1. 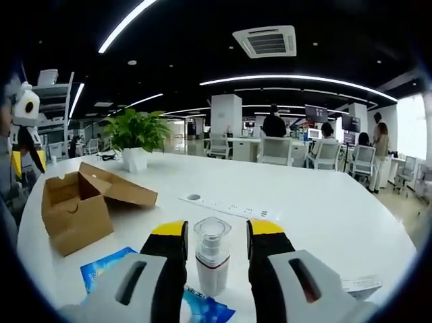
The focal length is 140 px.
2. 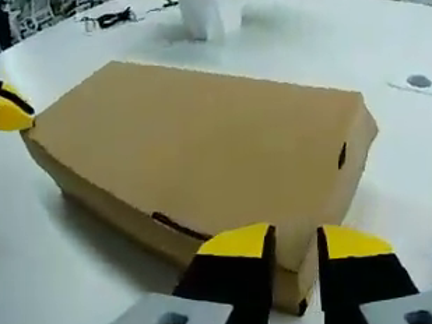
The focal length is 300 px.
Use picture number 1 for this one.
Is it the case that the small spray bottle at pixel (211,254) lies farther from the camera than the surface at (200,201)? No
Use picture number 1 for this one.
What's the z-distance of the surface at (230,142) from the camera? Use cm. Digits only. 346.8
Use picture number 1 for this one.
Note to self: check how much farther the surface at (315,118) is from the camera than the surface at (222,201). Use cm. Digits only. 196.7
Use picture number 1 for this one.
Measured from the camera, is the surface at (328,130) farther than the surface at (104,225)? Yes
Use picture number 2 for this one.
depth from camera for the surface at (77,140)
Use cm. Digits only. 22.5
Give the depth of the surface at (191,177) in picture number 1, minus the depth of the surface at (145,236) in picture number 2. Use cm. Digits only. 42.0
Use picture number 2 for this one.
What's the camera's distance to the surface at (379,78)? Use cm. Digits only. 37.6
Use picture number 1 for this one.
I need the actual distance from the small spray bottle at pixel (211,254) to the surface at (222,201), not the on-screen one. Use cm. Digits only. 29.9
